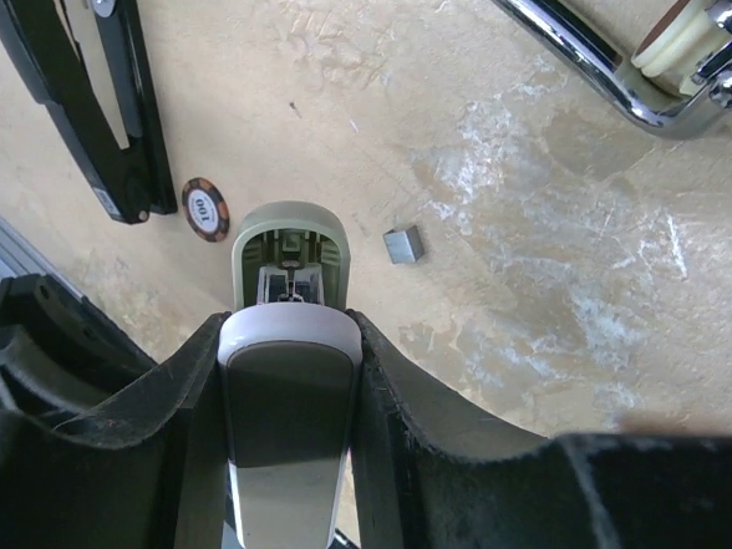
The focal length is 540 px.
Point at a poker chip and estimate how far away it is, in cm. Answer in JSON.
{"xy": [206, 209], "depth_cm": 31.9}
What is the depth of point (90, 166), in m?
0.303
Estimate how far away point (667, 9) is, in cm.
14.3
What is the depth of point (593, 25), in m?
0.152
